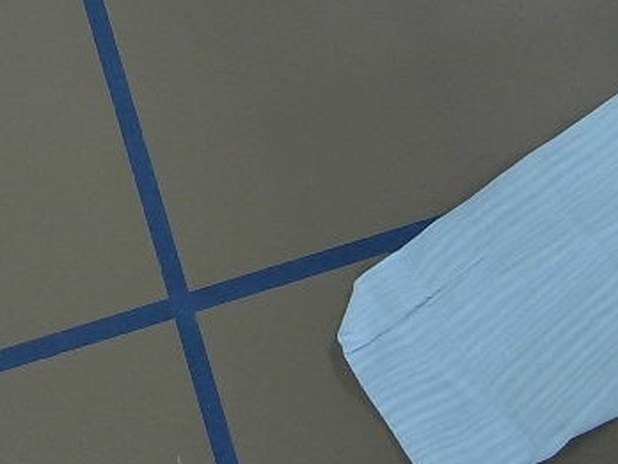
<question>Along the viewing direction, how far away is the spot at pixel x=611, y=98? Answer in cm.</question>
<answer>Estimated at 41.9cm.</answer>
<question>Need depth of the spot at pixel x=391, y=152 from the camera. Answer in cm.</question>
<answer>Close to 40.7cm.</answer>
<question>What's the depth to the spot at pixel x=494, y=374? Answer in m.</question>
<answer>Somewhere near 0.396m.</answer>
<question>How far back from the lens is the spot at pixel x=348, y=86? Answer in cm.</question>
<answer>40.9cm from the camera.</answer>
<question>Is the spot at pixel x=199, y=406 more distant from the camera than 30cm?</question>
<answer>Yes</answer>
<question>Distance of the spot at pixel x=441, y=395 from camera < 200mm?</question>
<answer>No</answer>
